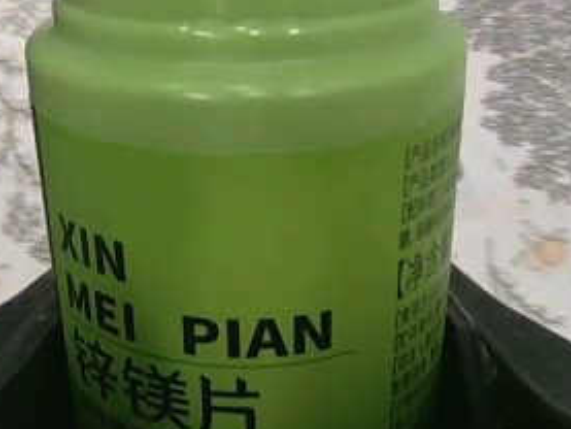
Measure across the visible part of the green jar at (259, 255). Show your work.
True span ~ 4.4 cm
Edge pixels: (54, 255), (448, 255)
Span in the image = 448 - 54 = 394 px
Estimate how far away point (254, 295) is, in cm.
7.9
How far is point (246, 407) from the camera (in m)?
0.084
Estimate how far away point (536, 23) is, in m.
0.356
